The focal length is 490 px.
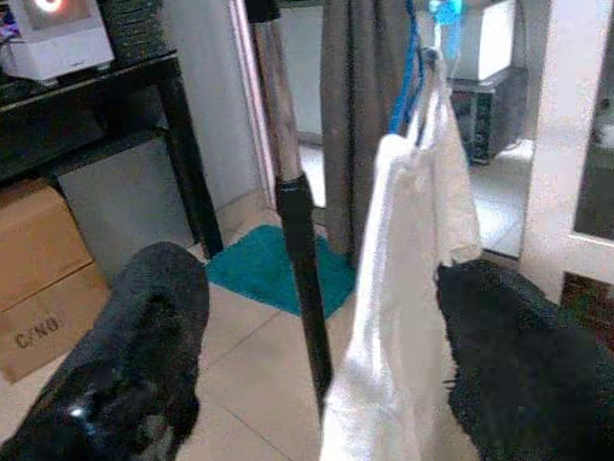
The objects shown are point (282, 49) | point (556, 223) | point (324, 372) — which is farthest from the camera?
point (556, 223)

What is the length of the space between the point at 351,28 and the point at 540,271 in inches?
23.83

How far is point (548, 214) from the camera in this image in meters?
0.685

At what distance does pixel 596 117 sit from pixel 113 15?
3.523ft

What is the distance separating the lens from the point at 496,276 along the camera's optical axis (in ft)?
0.291

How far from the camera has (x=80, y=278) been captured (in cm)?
125.8

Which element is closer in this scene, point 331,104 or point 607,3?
point 607,3

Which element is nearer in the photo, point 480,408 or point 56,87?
point 480,408

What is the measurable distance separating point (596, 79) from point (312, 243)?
399 millimetres

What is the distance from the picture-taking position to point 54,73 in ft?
3.605

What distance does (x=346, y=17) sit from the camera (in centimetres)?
99.8

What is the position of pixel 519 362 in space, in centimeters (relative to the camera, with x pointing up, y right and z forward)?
(-1.9, 3.0, 7.2)

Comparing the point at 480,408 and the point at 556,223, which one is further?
the point at 556,223

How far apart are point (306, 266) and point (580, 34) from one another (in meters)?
0.412

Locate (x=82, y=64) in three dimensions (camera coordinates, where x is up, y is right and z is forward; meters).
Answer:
(0.394, -0.533, 1.137)

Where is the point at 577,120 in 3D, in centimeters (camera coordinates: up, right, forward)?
(13.4, 32.7, 60.4)

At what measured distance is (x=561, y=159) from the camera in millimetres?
638

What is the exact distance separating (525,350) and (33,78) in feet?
4.245

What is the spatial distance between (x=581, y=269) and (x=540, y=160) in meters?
0.166

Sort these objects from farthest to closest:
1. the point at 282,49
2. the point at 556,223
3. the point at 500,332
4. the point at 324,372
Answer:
the point at 556,223, the point at 324,372, the point at 282,49, the point at 500,332

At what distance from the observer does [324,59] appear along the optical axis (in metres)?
1.079

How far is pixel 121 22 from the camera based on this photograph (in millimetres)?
1190

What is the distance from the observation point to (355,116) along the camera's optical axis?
108.9 centimetres
